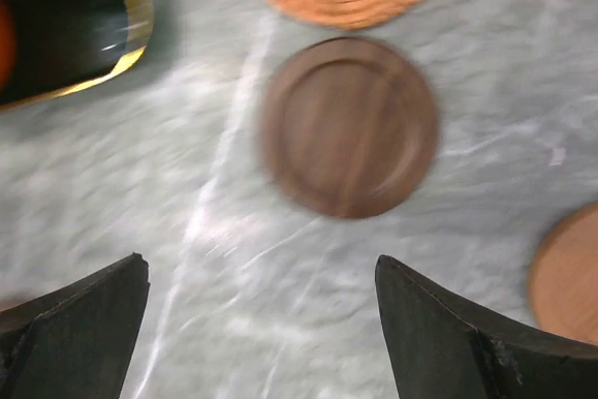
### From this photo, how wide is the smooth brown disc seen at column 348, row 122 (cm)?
8.6cm

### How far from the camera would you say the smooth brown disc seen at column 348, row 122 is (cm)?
20.1cm

